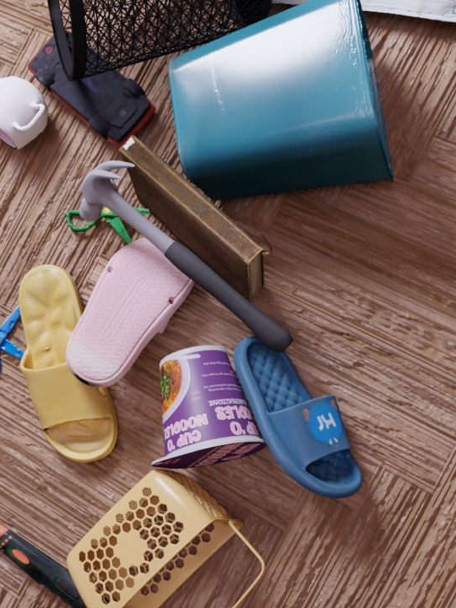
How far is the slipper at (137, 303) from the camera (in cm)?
95.9
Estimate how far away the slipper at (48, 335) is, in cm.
98.8
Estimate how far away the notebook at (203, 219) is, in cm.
90.7
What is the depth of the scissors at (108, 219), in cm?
102.2
